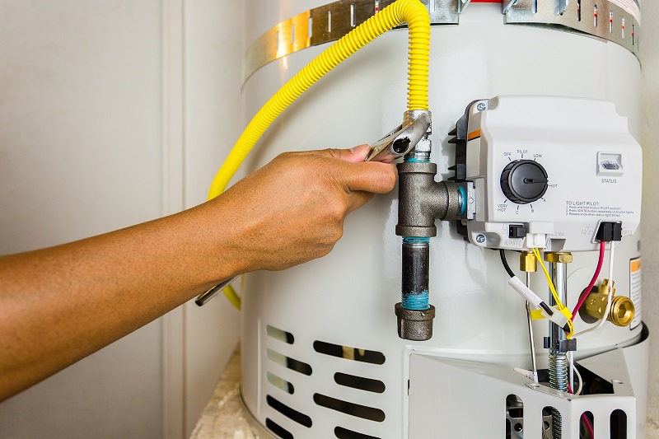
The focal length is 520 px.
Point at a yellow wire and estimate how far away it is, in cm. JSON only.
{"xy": [554, 292], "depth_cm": 41.8}
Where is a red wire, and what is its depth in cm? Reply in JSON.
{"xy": [591, 282], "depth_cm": 42.4}
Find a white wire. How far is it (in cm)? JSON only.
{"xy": [608, 297], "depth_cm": 42.6}
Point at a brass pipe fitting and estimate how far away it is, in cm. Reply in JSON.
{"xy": [616, 309], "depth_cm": 44.8}
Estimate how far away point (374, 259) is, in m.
0.488
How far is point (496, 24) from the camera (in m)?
0.467
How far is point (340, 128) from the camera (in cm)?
50.2
